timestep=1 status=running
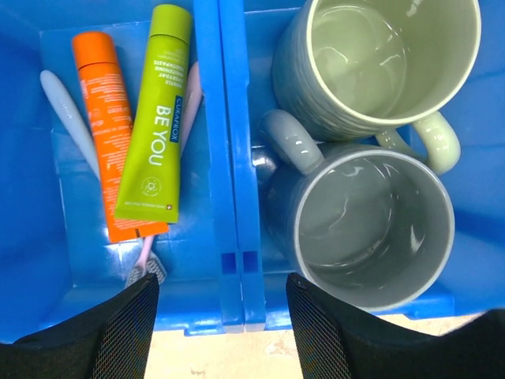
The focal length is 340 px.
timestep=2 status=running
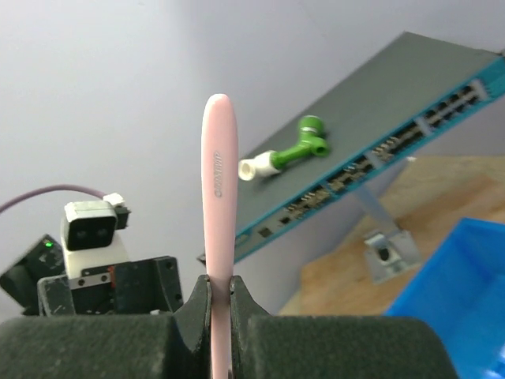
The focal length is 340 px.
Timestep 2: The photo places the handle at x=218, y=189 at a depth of 12.3cm.
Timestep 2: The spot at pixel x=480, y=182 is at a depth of 69.1cm.
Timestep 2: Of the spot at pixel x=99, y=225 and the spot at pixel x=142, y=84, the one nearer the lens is the spot at pixel x=99, y=225.
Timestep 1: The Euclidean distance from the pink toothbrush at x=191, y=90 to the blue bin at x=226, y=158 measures 10.6cm.
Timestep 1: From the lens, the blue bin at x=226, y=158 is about 16.0cm away.
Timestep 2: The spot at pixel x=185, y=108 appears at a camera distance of 73.3cm.
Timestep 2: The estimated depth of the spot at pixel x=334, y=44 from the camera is 82.7cm.
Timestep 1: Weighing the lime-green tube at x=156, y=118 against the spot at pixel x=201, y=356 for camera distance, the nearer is the lime-green tube at x=156, y=118.
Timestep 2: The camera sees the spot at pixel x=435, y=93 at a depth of 41.3cm.
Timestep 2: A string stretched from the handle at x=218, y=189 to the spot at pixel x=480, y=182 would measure 72.6cm.
